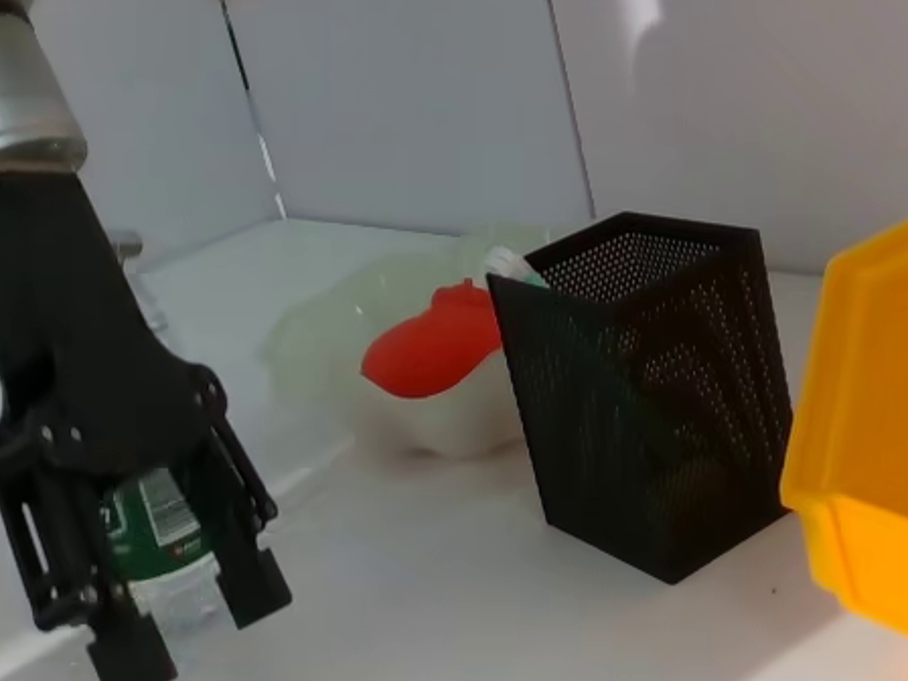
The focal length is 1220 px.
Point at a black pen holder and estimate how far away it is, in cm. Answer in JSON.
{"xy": [659, 390], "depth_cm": 42.1}
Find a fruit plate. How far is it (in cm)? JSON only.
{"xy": [341, 331], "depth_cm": 66.5}
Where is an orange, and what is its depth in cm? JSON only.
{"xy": [436, 343], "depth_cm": 56.5}
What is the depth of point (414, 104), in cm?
91.1
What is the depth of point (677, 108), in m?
0.71
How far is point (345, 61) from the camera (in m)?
0.97
